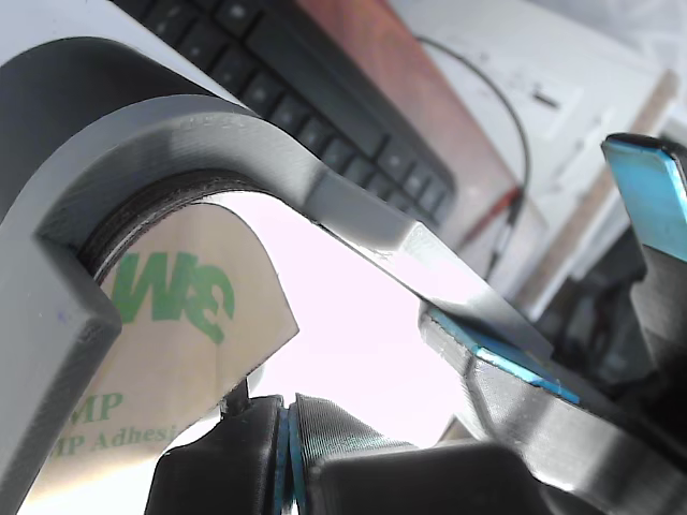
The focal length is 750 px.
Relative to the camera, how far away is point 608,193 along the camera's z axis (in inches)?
68.72

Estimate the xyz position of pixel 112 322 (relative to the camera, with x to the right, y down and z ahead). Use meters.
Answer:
(-0.029, 0.006, 0.084)

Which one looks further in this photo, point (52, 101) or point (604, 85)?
point (604, 85)

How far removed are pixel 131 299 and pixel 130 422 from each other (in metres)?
0.025

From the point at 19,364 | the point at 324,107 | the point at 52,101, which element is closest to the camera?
the point at 19,364

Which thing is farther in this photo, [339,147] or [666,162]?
[339,147]

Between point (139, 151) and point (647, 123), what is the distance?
1943 mm

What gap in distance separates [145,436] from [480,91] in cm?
150.2

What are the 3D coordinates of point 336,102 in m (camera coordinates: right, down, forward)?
(-0.017, -0.143, 0.602)

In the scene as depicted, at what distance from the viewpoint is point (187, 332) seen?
4.55 inches

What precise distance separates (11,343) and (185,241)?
0.102 ft

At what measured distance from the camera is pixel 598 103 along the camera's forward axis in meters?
1.815

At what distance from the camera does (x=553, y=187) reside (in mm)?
1732

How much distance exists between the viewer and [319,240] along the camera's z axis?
128mm

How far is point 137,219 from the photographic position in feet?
0.332

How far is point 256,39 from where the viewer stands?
505 mm

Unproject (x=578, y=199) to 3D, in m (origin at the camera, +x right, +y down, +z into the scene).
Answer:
(0.541, -0.184, 1.736)

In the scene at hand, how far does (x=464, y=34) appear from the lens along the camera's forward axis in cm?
165.0

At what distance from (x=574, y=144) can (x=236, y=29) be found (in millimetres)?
1436

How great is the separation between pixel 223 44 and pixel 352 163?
20.1cm

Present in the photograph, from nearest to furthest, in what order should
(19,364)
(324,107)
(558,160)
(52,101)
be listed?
(19,364) → (52,101) → (324,107) → (558,160)

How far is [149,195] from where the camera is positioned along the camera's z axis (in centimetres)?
10.4

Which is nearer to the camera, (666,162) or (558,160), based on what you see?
(666,162)
